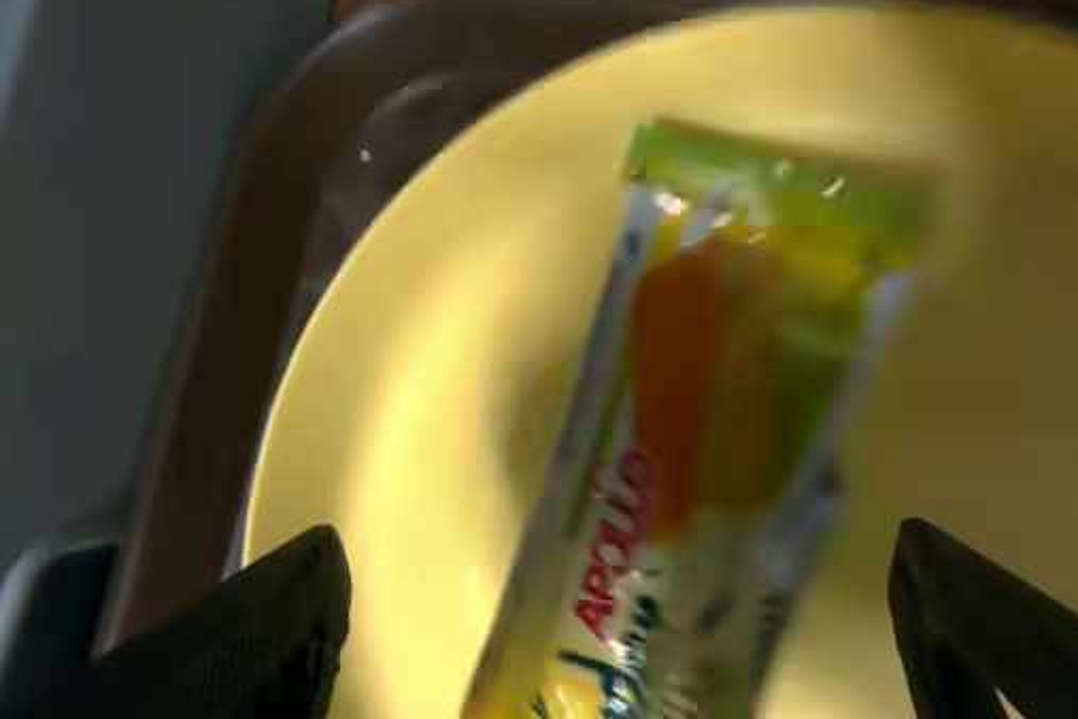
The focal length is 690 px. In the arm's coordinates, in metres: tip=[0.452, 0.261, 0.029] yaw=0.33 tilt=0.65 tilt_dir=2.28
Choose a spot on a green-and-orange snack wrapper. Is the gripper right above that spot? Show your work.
Green-and-orange snack wrapper: at (719, 403)
Going straight down, the gripper lands at: (637, 563)
Error right in the picture ≈ 0.014 m
Error up in the picture ≈ 0.026 m
Picture right, in the arm's axes = (cos(yaw), sin(yaw)) = (cos(0.33), sin(0.33)) = (0.946, 0.324)
Picture up, in the arm's axes = (-sin(yaw), cos(yaw)) = (-0.324, 0.946)
Move = error right × picture right + error up × picture up = 0.014 × (0.946, 0.324) + 0.026 × (-0.324, 0.946) = (0.005, 0.029) m
Target = tip + move = (0.452, 0.261) + (0.005, 0.029) = (0.457, 0.290) m
Distance to move = √(0.005² + 0.029²) = 0.029 m
Lined up (within 0.02 m)? 0.029 ≥ 0.02, so no
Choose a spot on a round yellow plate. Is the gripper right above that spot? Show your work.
Round yellow plate: at (1038, 273)
Going straight down, the gripper lands at: (637, 563)
Error right in the picture ≈ 0.064 m
Error up in the picture ≈ 0.046 m
Picture right, in the arm's axes = (cos(yaw), sin(yaw)) = (cos(0.33), sin(0.33)) = (0.946, 0.324)
Picture up, in the arm's axes = (-sin(yaw), cos(yaw)) = (-0.324, 0.946)
Move = error right × picture right + error up × picture up = 0.064 × (0.946, 0.324) + 0.046 × (-0.324, 0.946) = (0.046, 0.064) m
Target = tip + move = (0.452, 0.261) + (0.046, 0.064) = (0.498, 0.325) m
Distance to move = √(0.046² + 0.064²) = 0.079 m
Lined up (within 0.02 m)? 0.079 ≥ 0.02, so no
